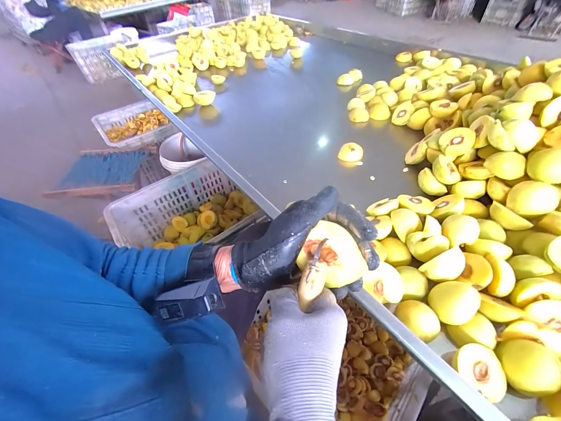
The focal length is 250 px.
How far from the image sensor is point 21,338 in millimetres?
162

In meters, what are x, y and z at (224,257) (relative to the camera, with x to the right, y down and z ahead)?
(-0.063, 0.053, 0.285)

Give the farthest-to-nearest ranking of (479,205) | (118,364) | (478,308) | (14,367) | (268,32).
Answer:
(268,32)
(479,205)
(478,308)
(118,364)
(14,367)

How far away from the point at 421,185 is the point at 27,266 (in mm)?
632

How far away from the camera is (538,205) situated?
0.45m

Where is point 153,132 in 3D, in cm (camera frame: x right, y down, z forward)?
(-56.0, -34.2, 111.7)

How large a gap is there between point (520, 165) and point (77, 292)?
68.0 centimetres

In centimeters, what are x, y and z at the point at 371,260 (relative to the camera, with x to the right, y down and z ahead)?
(8.7, 4.8, 24.3)

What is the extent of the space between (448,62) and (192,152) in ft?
3.70

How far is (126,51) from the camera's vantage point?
1.37 m

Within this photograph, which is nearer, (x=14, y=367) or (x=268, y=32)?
(x=14, y=367)

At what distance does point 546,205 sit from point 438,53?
90.7 cm

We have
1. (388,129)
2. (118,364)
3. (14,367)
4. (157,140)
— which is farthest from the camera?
(157,140)

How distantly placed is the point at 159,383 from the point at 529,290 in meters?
0.49

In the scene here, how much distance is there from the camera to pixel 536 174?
46.1 cm

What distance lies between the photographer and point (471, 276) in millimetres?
400

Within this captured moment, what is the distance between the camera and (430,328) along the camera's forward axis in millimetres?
365

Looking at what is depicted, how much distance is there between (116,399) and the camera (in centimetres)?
19.6

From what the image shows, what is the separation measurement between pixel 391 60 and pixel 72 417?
1.49 m

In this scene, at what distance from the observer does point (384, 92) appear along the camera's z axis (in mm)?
881

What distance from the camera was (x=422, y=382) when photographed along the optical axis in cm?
44.2

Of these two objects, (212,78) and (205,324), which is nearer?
(205,324)

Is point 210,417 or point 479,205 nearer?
point 210,417
